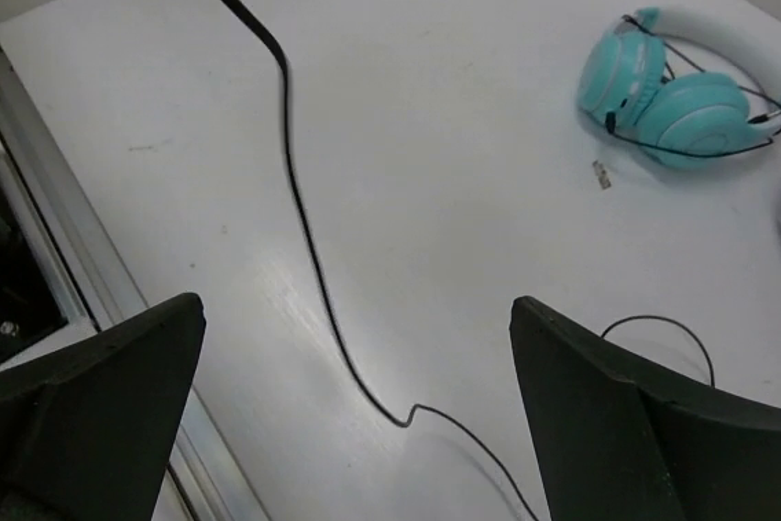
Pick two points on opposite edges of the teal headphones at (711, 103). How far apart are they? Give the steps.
Actual span ≈ 17.0 cm
Edge pixels: (600, 41), (773, 138)
Span in pixels = √((773 - 600)² + (138 - 41)²) = 198 px
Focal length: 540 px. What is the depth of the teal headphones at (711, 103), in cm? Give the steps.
Depth = focal length × actual span / span in pixels = 540 × 17.0 / 198 = 46.4 cm
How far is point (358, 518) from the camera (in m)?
0.353
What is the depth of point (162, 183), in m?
0.484
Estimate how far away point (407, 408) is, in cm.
38.7
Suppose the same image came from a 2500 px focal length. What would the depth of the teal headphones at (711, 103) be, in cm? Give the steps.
Depth = focal length × actual span / span in pixels = 2500 × 17.0 / 198 = 214.6 cm
